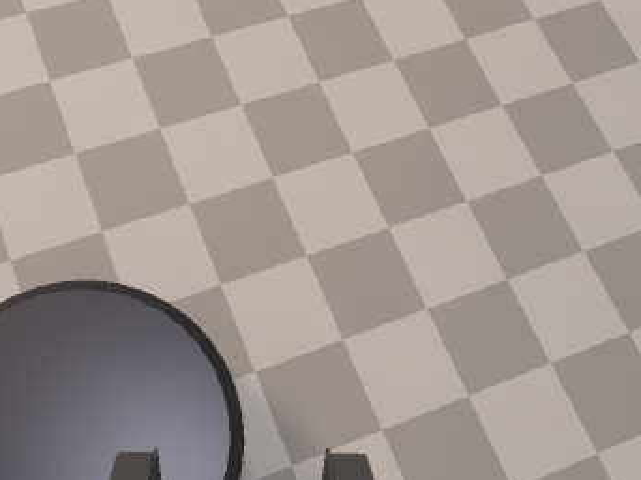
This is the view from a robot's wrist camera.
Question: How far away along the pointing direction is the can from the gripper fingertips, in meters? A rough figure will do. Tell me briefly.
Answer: The axial distance from the jaws to the can is 0.03 meters.

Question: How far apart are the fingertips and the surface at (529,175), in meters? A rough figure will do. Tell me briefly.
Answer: The distance from the fingertips to the surface at (529,175) is 0.17 meters.

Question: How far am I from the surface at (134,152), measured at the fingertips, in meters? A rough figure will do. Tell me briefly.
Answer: Distance from the claw tips to the surface at (134,152) is estimated at 0.14 meters.

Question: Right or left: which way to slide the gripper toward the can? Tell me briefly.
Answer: In the photo, the can is found to the left of the gripper.

